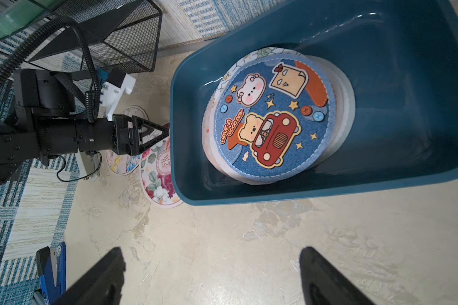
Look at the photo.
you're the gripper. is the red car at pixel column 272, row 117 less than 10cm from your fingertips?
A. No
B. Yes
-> A.
